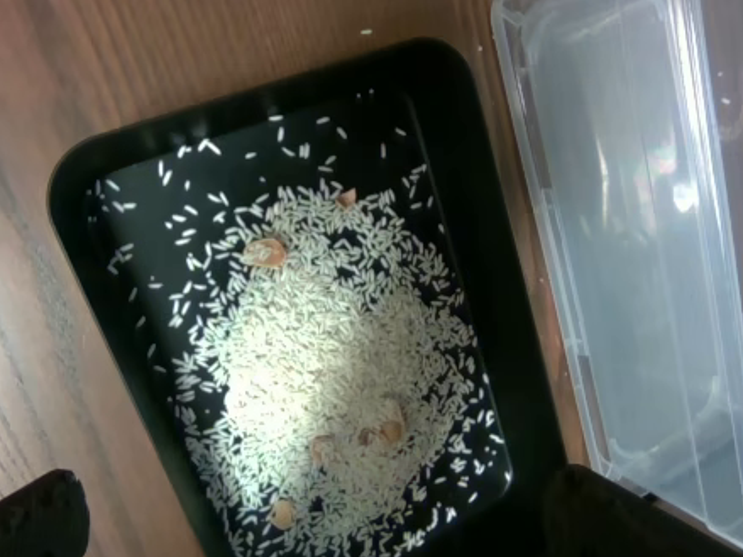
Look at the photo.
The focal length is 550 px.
Query: Check: the black tray located at <483, 554> lies to the left of the end effector?
Result: No.
Query: how far is the black tray located at <483, 554> off the gripper line vertically in the hand cam
In centimetres, please. A rough figure will do.
Result: 20 cm down.
Query: Tell me the distance from the viewpoint to the black tray located at <483, 554>. In centimetres, please. A rough figure will do.
Result: 32 cm.
